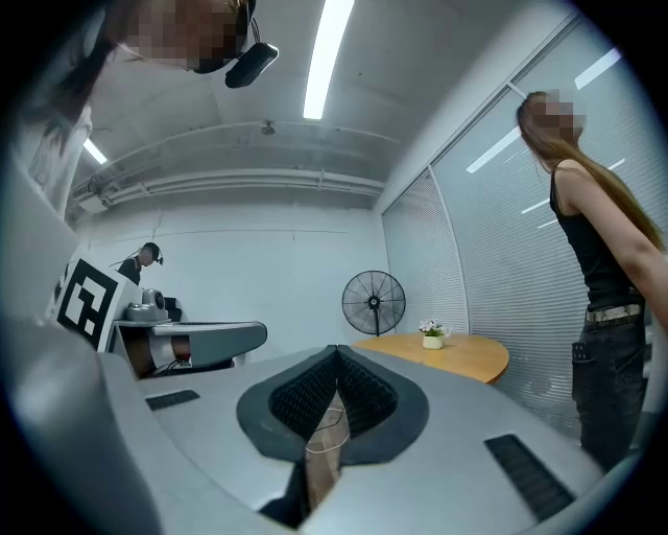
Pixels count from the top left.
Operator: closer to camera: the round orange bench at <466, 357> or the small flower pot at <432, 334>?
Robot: The round orange bench.
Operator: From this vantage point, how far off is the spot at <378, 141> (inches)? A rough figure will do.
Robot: Around 86 inches.
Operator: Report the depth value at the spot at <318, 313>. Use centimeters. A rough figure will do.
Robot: Around 207 centimeters.
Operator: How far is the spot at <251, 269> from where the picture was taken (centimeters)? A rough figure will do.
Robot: Around 201 centimeters.
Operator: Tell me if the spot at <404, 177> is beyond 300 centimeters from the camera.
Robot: No.
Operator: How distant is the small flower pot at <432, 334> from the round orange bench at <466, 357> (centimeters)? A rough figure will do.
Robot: Around 26 centimeters.
